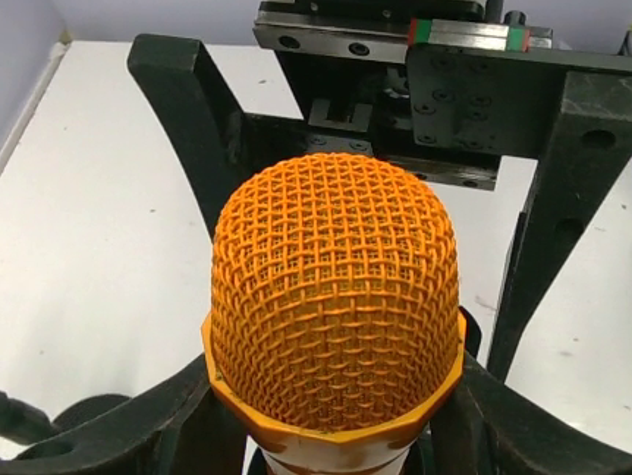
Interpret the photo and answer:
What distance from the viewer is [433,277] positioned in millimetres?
91

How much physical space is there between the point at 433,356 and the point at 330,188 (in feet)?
0.11

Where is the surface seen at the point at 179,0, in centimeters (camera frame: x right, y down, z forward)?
(-17.2, -30.2, 77.0)

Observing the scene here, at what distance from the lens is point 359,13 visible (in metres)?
0.15

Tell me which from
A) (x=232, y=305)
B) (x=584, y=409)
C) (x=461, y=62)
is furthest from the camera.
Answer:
(x=584, y=409)

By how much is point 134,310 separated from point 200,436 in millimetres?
500

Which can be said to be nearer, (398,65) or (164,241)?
(398,65)

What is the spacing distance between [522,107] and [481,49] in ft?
0.08

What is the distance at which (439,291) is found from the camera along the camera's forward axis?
3.66 inches

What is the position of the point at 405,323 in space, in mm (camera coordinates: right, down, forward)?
(14, 14, 89)

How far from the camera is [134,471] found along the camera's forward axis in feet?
0.23

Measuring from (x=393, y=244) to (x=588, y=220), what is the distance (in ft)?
0.31

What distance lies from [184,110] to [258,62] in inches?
23.65

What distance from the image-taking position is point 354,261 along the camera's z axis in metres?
0.09

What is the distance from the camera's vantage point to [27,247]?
2.055 feet

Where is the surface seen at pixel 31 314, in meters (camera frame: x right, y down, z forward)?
(-0.276, 0.076, 0.580)

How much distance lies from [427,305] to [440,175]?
13.8 cm

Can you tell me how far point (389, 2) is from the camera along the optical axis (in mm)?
150

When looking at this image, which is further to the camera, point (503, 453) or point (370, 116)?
point (370, 116)

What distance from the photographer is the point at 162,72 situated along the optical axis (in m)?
0.16

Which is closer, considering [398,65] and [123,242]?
[398,65]

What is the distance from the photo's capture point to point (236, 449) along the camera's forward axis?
0.392ft

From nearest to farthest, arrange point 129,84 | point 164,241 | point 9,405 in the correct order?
point 9,405
point 164,241
point 129,84
